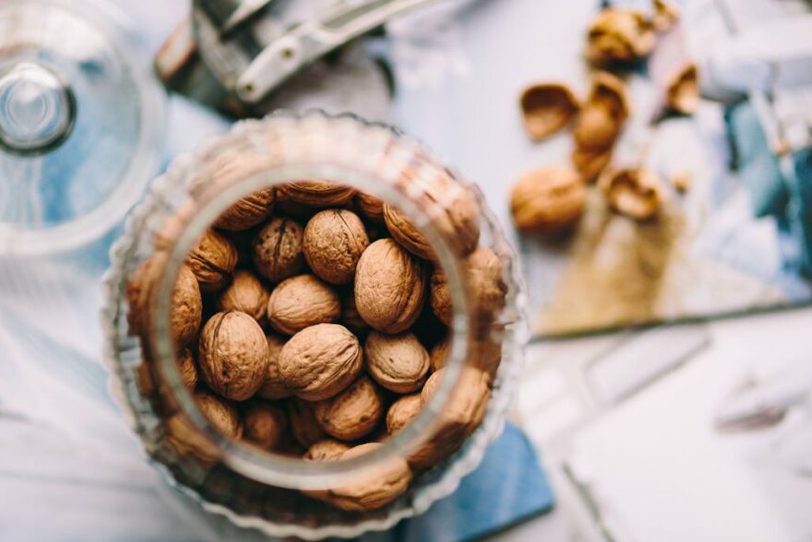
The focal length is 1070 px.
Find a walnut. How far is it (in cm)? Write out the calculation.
Position in the image: (453, 415)
Edge pixels: (424, 467), (478, 370)
Span in the image = √((478 - 424)² + (467 - 370)²) = 111 px
True span ≈ 4.1 cm
Depth = focal length × true span / span in the image = 1070 × 4.1 / 111 = 39.5 cm
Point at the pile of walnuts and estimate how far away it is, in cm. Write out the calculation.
Position in the image: (329, 328)
Edge pixels: (129, 317), (498, 336)
Span in the image = √((498 - 129)² + (336 - 317)²) = 369 px
True span ≈ 14.0 cm
Depth = focal length × true span / span in the image = 1070 × 14.0 / 369 = 40.6 cm
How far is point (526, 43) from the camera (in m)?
0.511
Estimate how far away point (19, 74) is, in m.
0.478
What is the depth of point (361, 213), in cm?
42.5
